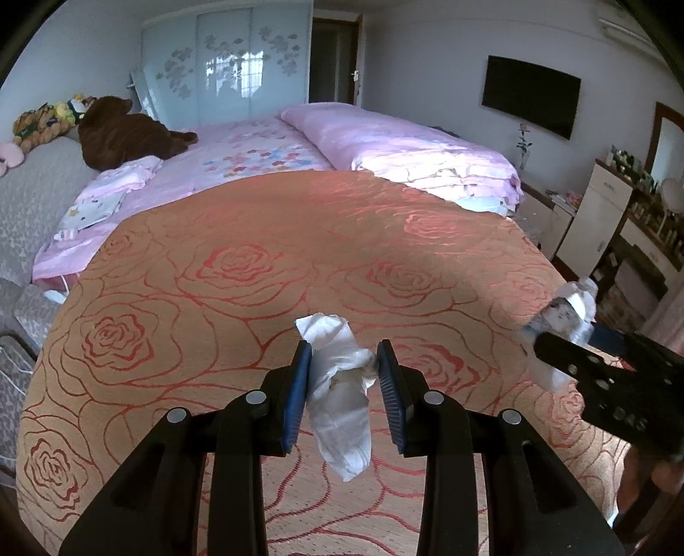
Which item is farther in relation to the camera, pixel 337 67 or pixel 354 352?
pixel 337 67

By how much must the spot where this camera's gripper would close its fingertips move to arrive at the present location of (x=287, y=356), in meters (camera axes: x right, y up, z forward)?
(-0.034, -0.011, 0.030)

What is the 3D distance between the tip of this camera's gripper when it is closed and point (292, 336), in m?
0.053

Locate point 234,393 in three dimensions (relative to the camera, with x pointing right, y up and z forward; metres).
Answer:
(-0.063, -0.064, 0.137)

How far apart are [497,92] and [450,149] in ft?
5.241

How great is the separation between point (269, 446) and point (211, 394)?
96 mm

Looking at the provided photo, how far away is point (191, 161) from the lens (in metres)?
0.921

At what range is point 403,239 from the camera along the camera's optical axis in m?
0.274

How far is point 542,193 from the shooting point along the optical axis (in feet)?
4.065

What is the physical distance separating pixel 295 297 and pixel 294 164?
30.60 inches

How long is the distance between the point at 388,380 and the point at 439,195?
0.813 m

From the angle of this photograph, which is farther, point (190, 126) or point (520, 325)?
point (190, 126)

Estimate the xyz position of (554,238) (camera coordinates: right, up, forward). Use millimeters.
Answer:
(1306, 286, 1217)

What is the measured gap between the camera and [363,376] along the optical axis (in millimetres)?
104

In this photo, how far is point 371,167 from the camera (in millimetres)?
657

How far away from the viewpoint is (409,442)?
0.061 metres

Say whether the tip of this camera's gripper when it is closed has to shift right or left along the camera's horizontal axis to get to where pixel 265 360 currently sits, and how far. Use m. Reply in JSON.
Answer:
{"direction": "left", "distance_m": 0.048}

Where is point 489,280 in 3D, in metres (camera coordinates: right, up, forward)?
(0.149, 0.004, 0.238)

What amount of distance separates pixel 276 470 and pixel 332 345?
75 millimetres

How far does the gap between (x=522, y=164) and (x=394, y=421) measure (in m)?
2.183

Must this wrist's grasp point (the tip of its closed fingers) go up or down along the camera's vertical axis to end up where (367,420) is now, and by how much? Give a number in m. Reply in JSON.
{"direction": "down", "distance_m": 0.018}

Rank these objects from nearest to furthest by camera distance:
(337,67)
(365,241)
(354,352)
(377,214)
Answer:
(354,352) → (365,241) → (377,214) → (337,67)

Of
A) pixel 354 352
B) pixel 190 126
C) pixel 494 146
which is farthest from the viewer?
pixel 190 126

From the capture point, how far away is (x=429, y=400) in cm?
7.1

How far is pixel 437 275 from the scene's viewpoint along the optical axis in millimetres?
234

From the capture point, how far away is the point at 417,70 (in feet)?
7.277

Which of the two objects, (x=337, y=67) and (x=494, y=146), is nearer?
(x=494, y=146)
